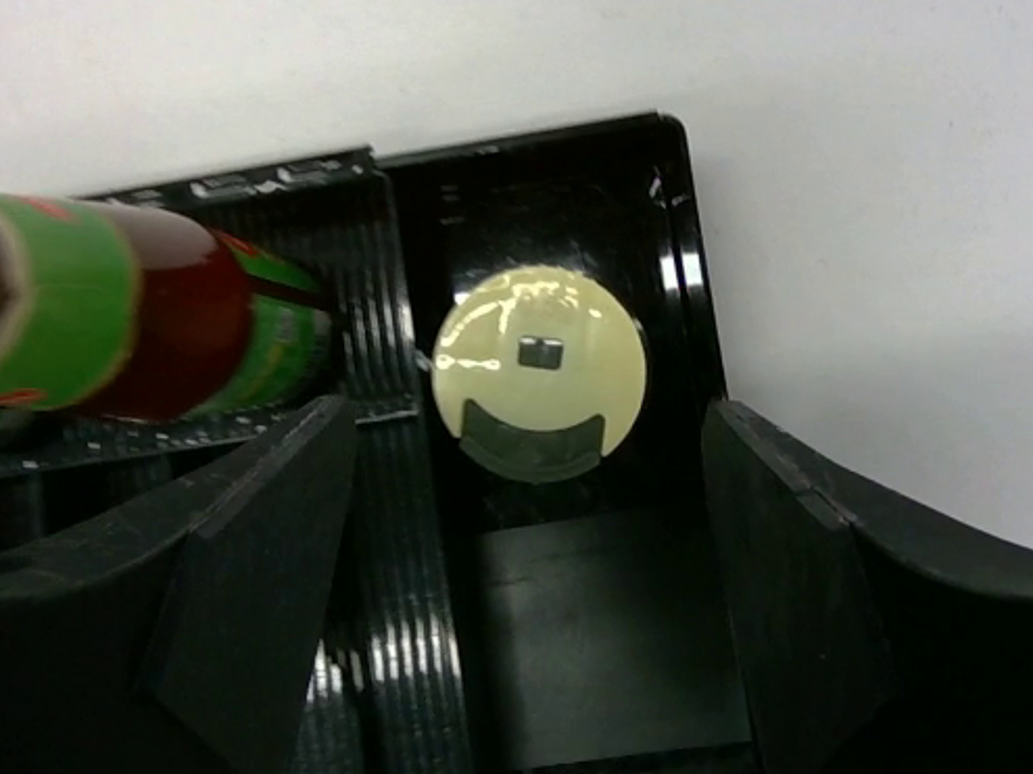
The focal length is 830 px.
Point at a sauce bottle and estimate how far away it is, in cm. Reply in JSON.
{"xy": [34, 303], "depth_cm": 13.7}
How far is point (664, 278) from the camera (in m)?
0.282
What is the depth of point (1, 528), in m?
0.282
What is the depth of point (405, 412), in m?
0.246
